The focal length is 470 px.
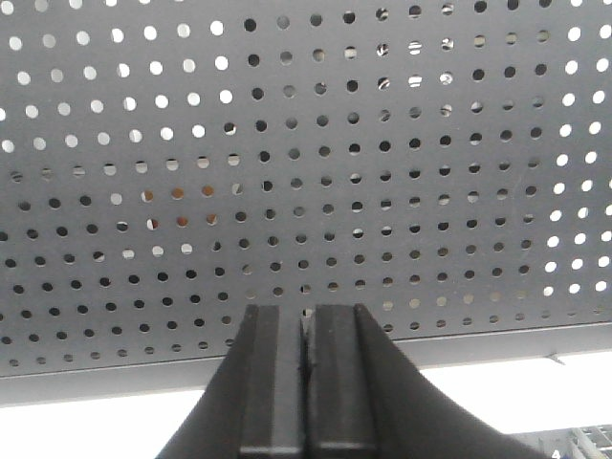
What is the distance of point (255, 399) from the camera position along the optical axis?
0.258 feet

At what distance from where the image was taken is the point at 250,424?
73 mm

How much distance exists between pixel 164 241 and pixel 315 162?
0.092 meters

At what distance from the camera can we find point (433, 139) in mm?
245

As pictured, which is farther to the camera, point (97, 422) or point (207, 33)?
point (97, 422)

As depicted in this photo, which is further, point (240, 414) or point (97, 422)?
point (97, 422)

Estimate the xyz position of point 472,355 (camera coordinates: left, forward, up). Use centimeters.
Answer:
(-10.0, 29.3, -8.5)

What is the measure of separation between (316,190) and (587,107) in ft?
0.469

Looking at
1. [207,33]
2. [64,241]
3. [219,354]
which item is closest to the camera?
[207,33]

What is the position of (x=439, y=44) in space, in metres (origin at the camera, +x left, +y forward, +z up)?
(-0.063, 0.231, 0.083)

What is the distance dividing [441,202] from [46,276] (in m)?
0.219

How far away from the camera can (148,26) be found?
0.222 m

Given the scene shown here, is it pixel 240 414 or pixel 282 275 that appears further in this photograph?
pixel 282 275

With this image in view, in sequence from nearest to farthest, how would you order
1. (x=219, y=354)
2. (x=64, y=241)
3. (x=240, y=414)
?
1. (x=240, y=414)
2. (x=64, y=241)
3. (x=219, y=354)

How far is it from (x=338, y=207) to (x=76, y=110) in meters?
0.140

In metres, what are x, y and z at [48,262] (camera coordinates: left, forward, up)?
(0.141, 0.260, -0.025)

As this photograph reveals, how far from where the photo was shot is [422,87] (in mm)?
237

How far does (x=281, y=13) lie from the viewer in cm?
22.3

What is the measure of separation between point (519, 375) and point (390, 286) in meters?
0.099

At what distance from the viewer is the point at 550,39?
234mm

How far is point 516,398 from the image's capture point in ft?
0.932

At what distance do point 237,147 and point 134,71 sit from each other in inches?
2.38

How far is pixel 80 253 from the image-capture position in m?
0.259
